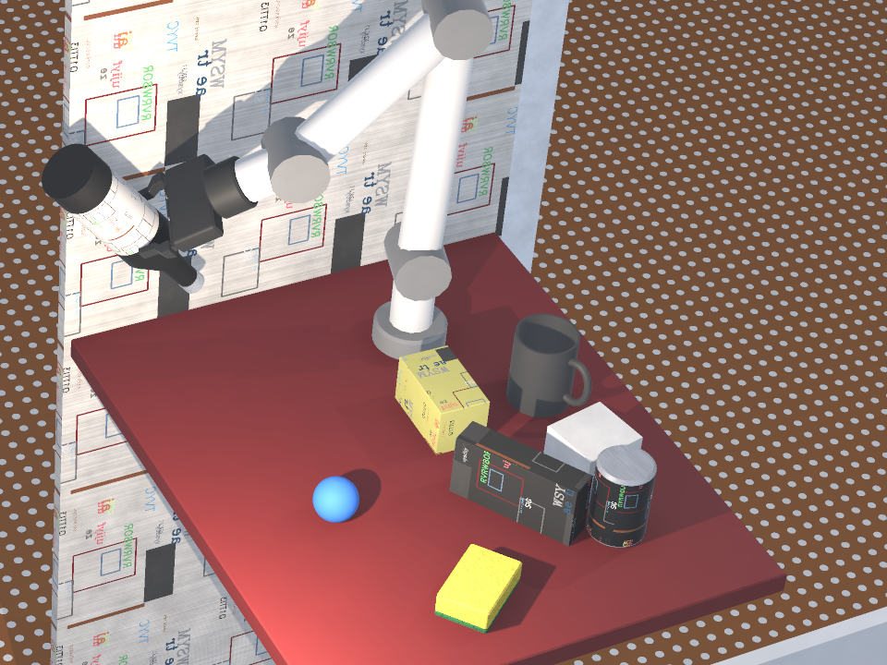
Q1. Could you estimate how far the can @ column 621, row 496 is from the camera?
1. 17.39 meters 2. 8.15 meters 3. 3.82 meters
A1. 3. 3.82 meters

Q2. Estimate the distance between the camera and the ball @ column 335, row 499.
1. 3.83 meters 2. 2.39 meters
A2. 1. 3.83 meters

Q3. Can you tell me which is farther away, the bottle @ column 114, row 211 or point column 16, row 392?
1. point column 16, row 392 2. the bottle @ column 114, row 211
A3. 1. point column 16, row 392

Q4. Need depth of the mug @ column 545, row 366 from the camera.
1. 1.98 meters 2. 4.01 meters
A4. 2. 4.01 meters

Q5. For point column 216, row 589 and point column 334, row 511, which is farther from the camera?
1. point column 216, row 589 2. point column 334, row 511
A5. 1. point column 216, row 589

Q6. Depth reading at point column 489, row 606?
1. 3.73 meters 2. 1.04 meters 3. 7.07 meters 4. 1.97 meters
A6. 1. 3.73 meters

